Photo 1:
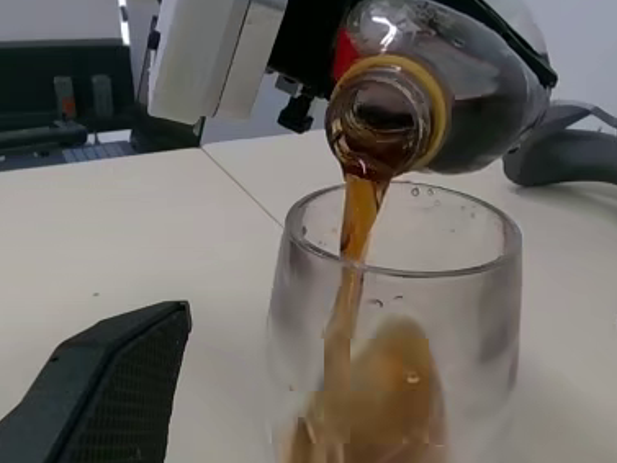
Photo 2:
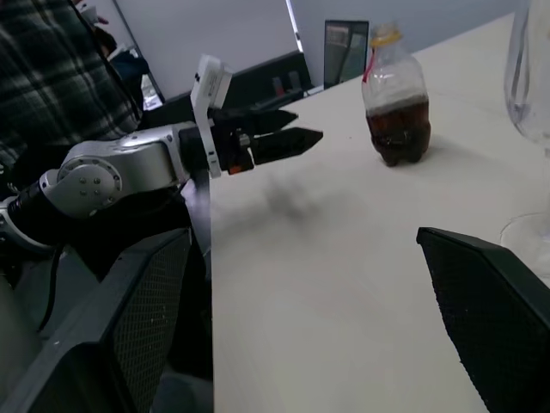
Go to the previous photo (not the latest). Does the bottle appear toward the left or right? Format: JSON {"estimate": "right"}
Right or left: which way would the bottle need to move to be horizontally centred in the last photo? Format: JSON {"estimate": "left"}
